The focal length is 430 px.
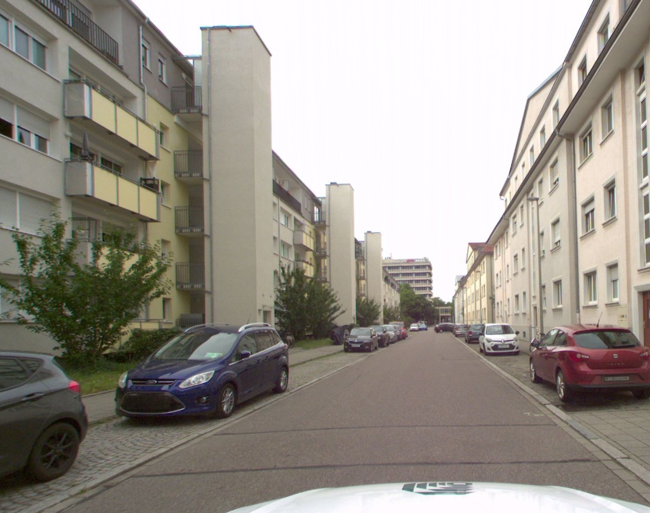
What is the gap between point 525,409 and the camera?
21.1 feet

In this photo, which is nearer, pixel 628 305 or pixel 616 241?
pixel 628 305

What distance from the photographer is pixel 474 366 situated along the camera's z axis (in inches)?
536

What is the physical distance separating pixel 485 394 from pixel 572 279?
1272 centimetres

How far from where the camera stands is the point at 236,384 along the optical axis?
8.43 m

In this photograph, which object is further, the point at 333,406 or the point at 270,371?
the point at 270,371

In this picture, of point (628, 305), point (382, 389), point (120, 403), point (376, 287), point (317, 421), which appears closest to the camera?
point (317, 421)

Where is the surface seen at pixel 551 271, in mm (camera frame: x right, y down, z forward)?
(11933, 616, 20856)

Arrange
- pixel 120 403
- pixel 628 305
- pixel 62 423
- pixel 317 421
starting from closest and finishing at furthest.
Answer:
pixel 62 423, pixel 317 421, pixel 120 403, pixel 628 305

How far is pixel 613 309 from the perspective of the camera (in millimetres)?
13690

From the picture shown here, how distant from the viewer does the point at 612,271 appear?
565 inches

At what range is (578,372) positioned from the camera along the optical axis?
21.5 ft

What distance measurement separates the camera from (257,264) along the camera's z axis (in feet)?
75.1

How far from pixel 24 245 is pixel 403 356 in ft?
44.8

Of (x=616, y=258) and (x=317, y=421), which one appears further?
(x=616, y=258)

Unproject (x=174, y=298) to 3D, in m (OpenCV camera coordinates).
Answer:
(-7.07, 2.20, 23.57)

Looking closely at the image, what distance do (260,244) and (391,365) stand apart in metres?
10.8

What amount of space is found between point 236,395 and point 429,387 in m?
4.13

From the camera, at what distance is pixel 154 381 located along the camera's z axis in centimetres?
768

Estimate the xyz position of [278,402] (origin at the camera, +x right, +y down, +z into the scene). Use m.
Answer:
(-0.93, 3.01, 9.16)

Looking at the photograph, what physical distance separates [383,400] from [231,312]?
15.2 m

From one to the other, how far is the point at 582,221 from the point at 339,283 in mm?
30749

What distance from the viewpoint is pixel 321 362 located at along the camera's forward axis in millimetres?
18732
